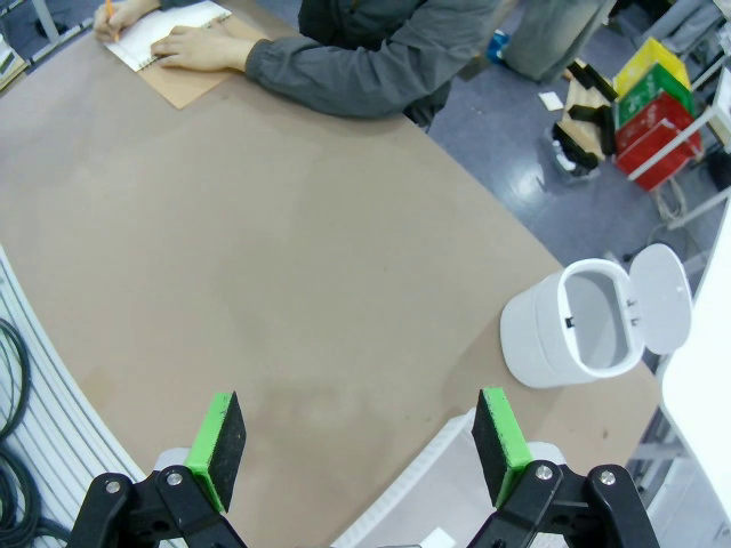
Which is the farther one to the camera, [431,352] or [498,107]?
[498,107]

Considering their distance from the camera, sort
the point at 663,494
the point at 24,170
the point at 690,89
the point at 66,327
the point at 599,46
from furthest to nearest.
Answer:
the point at 599,46 → the point at 690,89 → the point at 663,494 → the point at 24,170 → the point at 66,327

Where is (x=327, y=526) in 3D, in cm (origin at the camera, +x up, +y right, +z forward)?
(-27.5, -4.3, 41.7)

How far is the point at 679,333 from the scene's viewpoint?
0.329m

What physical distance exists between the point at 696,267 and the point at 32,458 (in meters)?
2.046

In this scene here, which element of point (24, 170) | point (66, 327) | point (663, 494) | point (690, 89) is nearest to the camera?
point (66, 327)

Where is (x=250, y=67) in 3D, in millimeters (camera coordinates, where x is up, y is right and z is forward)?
(319, -167, 533)

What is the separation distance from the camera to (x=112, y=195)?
1.588 feet

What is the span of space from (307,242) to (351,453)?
0.260 metres

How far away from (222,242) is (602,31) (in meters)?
3.320

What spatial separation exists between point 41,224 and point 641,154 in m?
2.339

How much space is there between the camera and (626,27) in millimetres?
2498

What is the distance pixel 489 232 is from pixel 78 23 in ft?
8.074

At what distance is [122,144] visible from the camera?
1.666ft

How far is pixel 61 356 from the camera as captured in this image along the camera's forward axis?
0.415m

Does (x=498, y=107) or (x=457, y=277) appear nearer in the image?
(x=457, y=277)

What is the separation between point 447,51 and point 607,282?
373 mm

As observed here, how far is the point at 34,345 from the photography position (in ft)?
1.752

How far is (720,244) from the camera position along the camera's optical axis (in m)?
0.685

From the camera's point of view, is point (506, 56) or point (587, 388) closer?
point (587, 388)

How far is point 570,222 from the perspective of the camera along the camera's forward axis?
1.699m

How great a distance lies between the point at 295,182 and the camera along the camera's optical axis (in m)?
0.533

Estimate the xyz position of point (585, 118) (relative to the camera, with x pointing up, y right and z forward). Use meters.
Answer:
(0.890, 1.168, 1.859)
